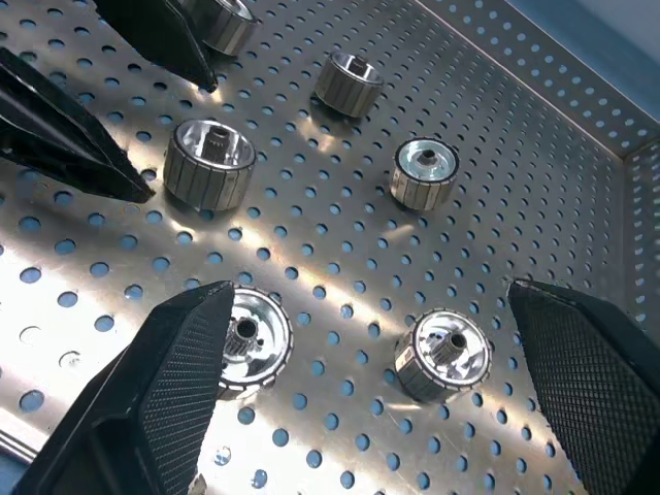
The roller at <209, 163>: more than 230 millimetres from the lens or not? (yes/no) No
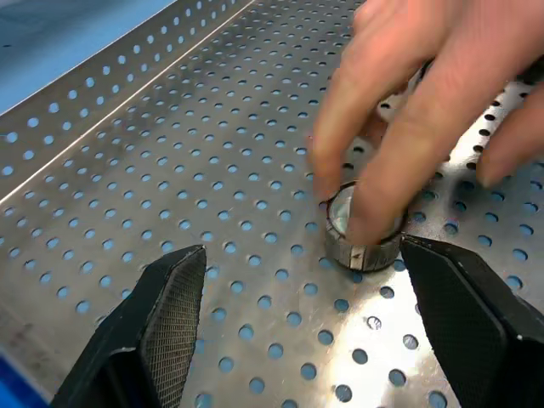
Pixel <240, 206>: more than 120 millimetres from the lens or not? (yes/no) Yes
